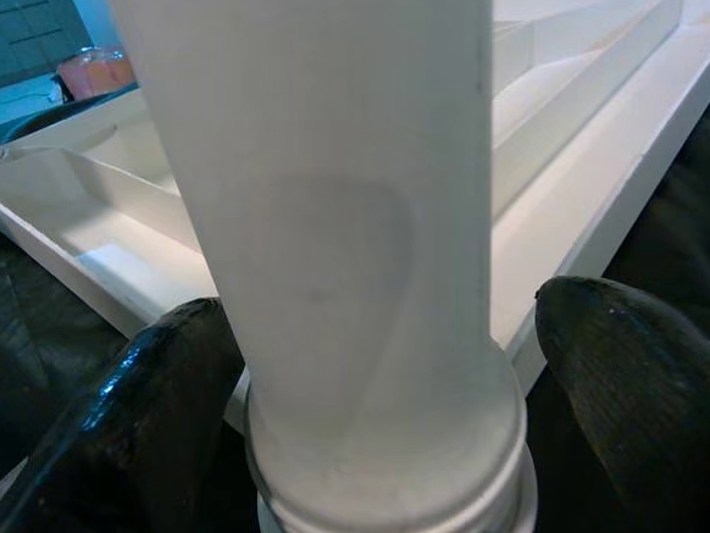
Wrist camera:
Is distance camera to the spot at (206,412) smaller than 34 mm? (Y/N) N.
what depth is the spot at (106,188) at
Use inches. Estimated at 10.2 in.
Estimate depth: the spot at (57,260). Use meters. Roughly 0.198 m from the viewpoint.
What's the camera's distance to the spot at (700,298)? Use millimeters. It's 157 mm away.
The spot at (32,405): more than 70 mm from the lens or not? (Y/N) Y.
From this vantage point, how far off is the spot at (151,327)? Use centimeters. 7.9 cm from the camera.
